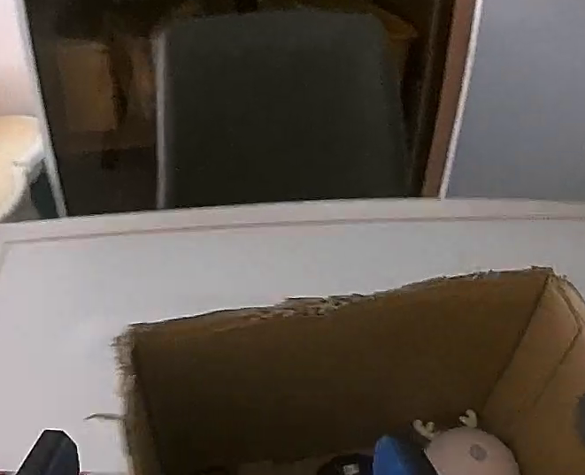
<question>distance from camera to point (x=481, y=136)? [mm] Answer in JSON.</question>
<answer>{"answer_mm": 1078}</answer>
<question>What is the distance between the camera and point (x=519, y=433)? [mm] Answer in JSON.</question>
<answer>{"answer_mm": 317}</answer>
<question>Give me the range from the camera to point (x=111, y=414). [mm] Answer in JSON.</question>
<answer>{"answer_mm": 363}</answer>
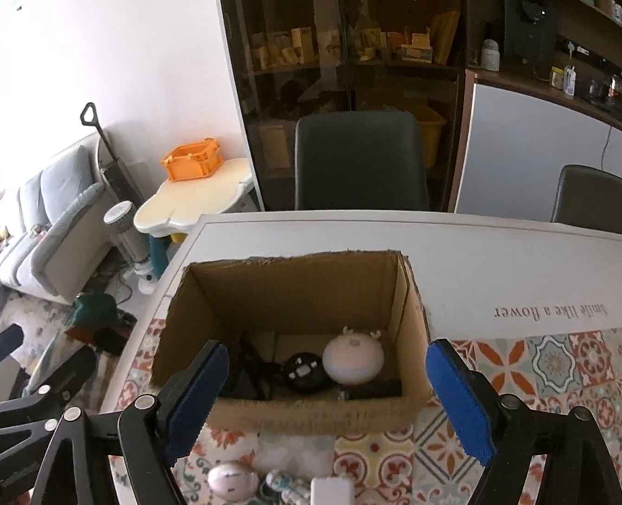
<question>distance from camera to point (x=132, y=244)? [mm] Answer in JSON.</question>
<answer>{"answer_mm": 1360}</answer>
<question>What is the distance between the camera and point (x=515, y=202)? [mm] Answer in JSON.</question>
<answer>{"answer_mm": 914}</answer>
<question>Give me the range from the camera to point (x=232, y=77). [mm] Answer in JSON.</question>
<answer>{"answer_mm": 901}</answer>
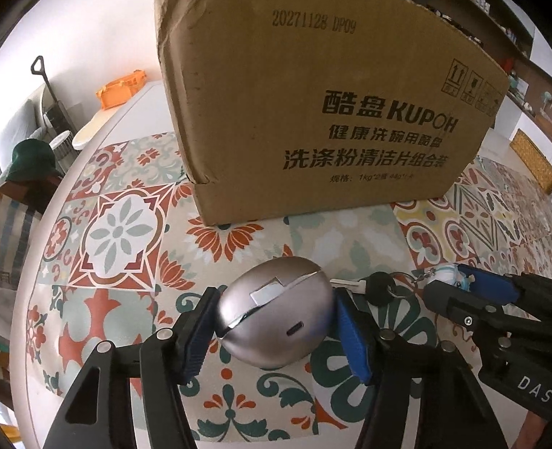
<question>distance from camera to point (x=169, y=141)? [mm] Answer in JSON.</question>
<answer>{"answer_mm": 222}</answer>
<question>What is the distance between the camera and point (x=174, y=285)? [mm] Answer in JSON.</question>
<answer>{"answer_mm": 126}</answer>
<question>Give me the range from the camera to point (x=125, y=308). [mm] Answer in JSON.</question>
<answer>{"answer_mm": 113}</answer>
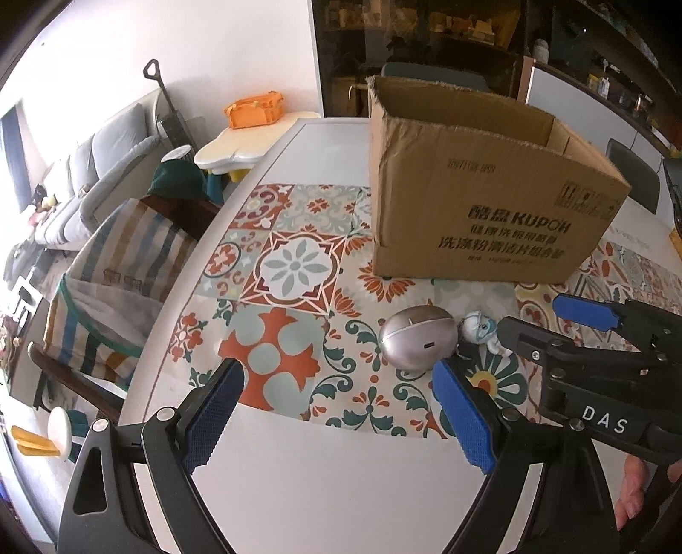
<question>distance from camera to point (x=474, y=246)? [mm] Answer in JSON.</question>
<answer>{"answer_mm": 195}</answer>
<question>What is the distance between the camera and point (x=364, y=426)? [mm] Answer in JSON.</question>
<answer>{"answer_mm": 174}</answer>
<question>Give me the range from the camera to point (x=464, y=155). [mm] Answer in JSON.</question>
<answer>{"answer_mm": 129}</answer>
